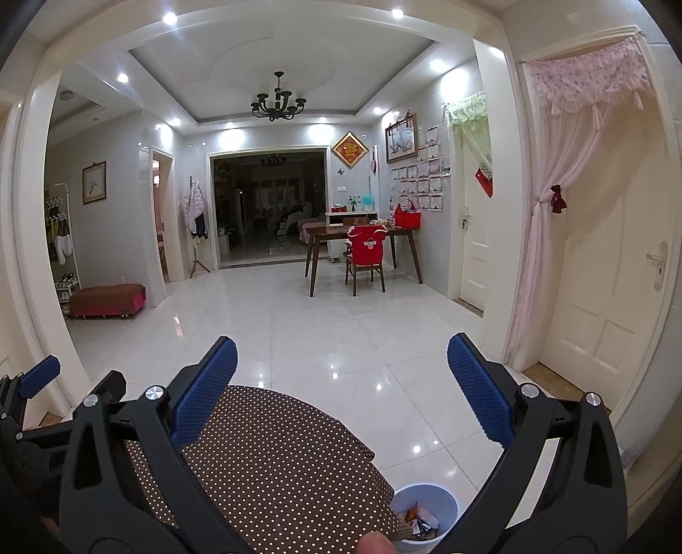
Query: How far away from the viewer does the spot at <379, 377> sit?
Result: roughly 1.63 m
Query: Please give distance of the spot at <115, 240> from the spot at <347, 74>.
Result: roughly 3.61 m
Query: From this vantage point, how far off is the spot at <341, 229>?
Result: roughly 3.34 m
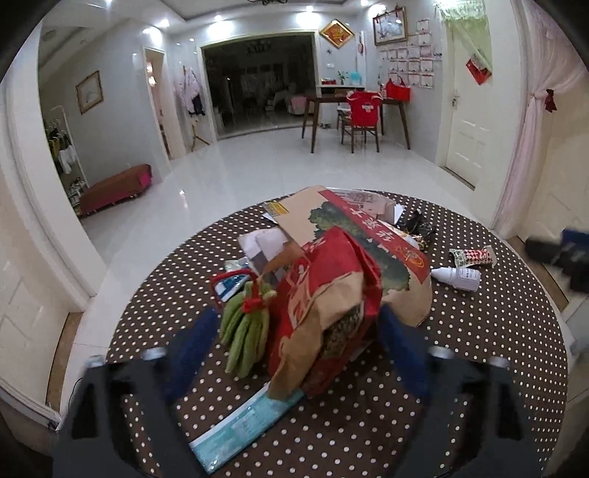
Query: How far away from the viewer does the spot at <435, 134> sit?
Result: roughly 2.20 m
Query: Please give distance of the spot at <364, 182> from the spot at <350, 75>.
Result: roughly 3.08 m
Query: From this vantage point, how far off is the red bag @ <324, 313>?
Result: roughly 0.09 m
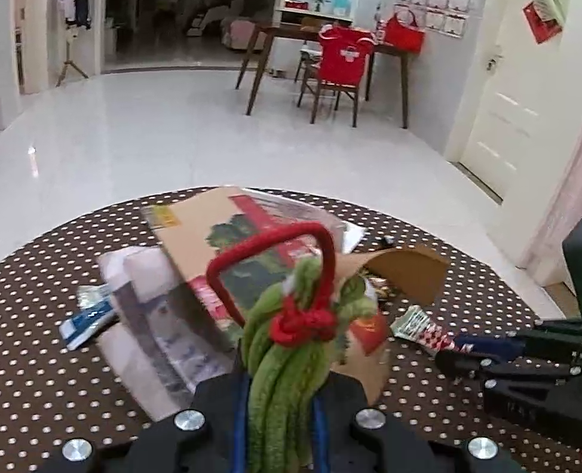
Query: How far away from the viewer does the green plush toy @ <282, 383> sit?
Result: roughly 0.09 m
Query: Please give distance of the round dotted table @ <4, 365> from the green plush toy @ <282, 383>.
Result: roughly 0.22 m
Query: From this vantage point, how far off is the spot at <403, 117>?
Result: roughly 3.23 m
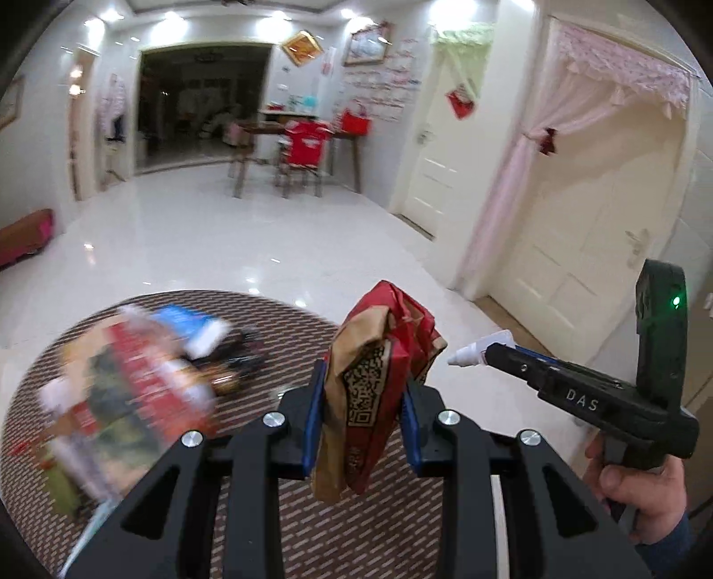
Query: How far away from the viewer does the spot at <508, 204> sit?
Result: roughly 1.40 m
Query: Please give distance of the blue packet @ <187, 320> from the spot at <421, 397>.
Result: roughly 0.27 m
Query: From this vantage point, how far off is the spot at <509, 291>?
Result: roughly 1.81 m
